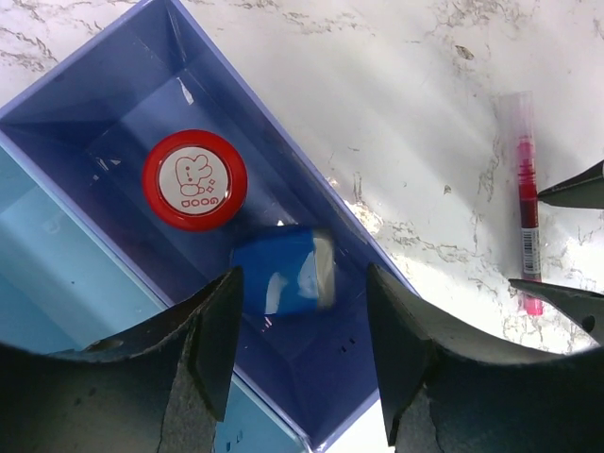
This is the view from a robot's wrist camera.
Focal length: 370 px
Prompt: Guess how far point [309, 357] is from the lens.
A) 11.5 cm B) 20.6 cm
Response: B

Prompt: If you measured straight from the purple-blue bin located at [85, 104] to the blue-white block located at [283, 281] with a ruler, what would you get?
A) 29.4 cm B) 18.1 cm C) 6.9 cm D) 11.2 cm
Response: D

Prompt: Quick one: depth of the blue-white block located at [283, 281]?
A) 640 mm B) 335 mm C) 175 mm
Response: C

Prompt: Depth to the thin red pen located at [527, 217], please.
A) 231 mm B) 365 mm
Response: A

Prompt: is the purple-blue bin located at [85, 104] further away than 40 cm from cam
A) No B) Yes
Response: A

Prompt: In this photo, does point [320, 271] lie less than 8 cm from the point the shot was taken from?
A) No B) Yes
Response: A

